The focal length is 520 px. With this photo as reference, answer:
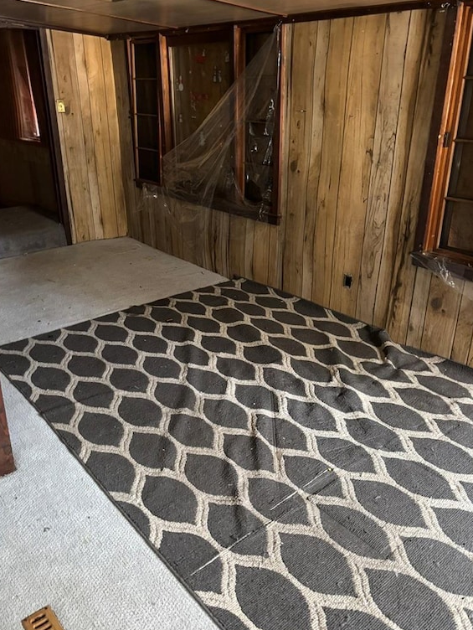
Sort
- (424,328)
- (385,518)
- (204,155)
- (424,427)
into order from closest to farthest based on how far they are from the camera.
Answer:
(385,518) → (424,427) → (424,328) → (204,155)

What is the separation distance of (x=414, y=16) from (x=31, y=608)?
2.89 m

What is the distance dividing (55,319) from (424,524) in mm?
2420

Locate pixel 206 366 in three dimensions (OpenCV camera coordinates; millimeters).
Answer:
(-160, 271, 2753)

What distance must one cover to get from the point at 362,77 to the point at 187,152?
1.50 meters

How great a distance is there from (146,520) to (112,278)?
8.25 ft

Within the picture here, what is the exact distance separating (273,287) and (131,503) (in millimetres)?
2174

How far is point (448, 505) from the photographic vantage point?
1878 millimetres

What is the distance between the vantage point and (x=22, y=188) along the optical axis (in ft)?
19.2

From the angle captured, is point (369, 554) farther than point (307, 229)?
No

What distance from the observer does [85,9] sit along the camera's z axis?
3.05m

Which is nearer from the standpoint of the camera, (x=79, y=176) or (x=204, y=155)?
(x=204, y=155)

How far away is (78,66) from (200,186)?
1629mm

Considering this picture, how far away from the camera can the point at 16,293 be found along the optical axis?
3675mm

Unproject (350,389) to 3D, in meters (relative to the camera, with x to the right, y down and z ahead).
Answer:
(0.55, 0.36, 2.54)

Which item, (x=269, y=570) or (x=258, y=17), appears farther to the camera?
(x=258, y=17)

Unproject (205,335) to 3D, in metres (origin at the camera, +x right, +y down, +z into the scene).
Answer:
(-0.18, 0.12, 3.08)

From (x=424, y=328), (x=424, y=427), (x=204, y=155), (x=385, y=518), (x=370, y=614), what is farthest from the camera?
(x=204, y=155)

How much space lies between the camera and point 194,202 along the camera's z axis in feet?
13.1

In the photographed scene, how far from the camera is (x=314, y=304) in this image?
3.49m

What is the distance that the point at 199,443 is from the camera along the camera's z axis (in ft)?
7.11

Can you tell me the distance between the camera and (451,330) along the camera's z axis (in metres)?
2.78

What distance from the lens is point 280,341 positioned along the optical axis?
303 centimetres
